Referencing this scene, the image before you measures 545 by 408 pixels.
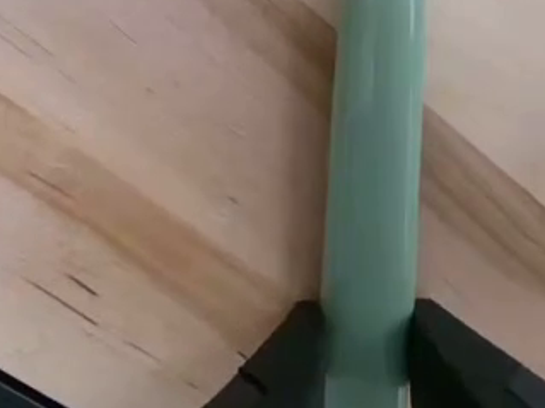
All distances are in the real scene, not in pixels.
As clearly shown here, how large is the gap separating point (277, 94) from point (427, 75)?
23mm

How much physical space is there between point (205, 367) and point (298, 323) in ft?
0.069

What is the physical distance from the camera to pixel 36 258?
9.5 centimetres

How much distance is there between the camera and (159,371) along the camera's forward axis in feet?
0.332

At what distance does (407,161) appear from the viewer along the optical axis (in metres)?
0.082

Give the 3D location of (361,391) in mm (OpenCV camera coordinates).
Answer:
(14, 31, 88)

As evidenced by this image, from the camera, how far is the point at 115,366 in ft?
0.332

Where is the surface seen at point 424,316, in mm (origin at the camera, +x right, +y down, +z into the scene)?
(26, 19, 91)

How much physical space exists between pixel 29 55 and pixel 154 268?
3.8 cm

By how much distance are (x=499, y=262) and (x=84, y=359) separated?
0.250 ft

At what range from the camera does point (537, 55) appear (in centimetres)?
8.4

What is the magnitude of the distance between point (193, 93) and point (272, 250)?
0.029m

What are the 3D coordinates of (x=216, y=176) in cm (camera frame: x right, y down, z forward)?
(-0.9, -0.4, 9.2)

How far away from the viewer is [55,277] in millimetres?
96

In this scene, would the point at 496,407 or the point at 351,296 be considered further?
the point at 351,296

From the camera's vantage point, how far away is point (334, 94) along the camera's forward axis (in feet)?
0.276

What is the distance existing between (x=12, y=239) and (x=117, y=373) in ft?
0.097

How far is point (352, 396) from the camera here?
8.8 centimetres

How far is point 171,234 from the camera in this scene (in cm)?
9.5

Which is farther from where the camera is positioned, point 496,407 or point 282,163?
point 282,163
